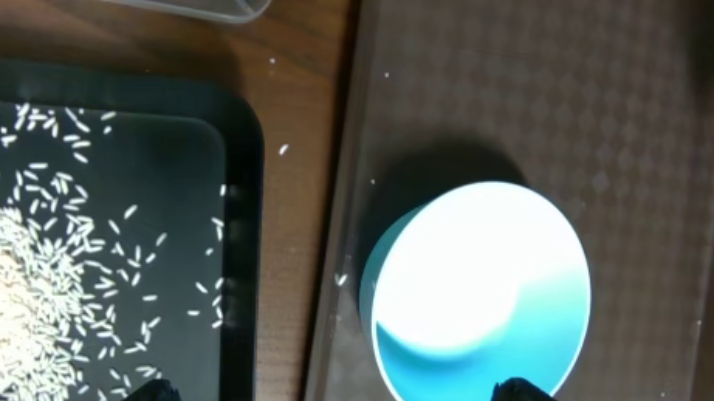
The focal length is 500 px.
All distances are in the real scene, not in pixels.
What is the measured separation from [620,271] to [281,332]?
0.223m

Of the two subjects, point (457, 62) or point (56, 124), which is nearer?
point (56, 124)

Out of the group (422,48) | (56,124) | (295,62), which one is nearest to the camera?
(56,124)

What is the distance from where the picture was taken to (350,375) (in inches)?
10.25

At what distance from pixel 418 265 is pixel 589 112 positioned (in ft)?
0.485

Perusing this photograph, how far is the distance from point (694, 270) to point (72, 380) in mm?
387

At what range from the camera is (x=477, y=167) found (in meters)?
0.287

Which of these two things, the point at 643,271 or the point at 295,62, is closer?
the point at 295,62

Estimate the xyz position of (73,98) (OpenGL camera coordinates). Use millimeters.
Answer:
(-118, 43, -206)

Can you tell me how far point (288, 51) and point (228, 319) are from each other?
0.133 m

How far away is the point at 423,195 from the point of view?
27.4cm

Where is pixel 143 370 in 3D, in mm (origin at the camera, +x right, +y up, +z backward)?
(-98, -78, -222)

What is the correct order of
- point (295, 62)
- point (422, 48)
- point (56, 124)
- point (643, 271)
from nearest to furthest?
point (56, 124) → point (295, 62) → point (422, 48) → point (643, 271)

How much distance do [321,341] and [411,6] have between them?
180 millimetres

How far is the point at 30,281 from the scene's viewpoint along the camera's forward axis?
0.669 feet

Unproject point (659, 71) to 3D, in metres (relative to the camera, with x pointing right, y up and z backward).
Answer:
(0.194, 0.083, -0.337)

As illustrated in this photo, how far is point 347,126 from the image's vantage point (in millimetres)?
257

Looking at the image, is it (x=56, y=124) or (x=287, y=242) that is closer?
(x=56, y=124)

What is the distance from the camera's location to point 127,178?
0.219 metres

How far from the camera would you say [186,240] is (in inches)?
9.01

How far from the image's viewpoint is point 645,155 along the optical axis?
13.15 inches

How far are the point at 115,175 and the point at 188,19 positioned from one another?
0.078 m

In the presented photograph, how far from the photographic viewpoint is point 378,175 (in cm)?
26.4
